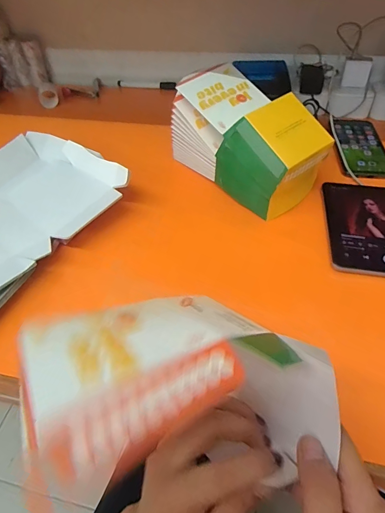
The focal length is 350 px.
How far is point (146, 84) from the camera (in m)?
0.85
